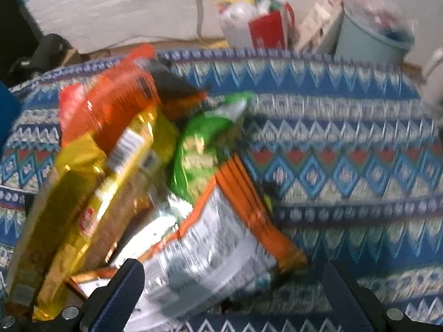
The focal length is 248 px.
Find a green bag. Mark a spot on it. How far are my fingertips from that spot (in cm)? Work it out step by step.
Where the fingertips would meet: at (236, 265), depth ≈ 12.9 cm
Green bag: at (205, 142), depth ≈ 20.0 cm
Forward = object depth - fingertip depth = 20.0 - 12.9 = 7.1 cm
Right of the fingertips ≈ -2.5 cm
Down from the fingertips ≈ -8.2 cm
Straight-line distance = sqrt(forward^2 + right^2 + down^2) = sqrt(7.1^2 + (-2.5)^2 + (-8.2)^2) = 11.1 cm
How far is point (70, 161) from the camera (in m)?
0.150
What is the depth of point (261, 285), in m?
0.182
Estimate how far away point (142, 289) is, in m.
0.104
